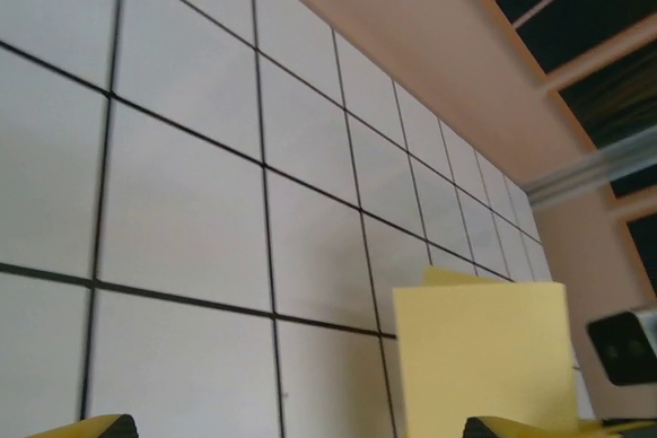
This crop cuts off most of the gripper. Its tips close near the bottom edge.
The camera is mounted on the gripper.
The approach-axis offset between the TCP and the yellow paper at 484,349 is 121 mm.
To center on the yellow paper at 484,349, the arm must translate right.
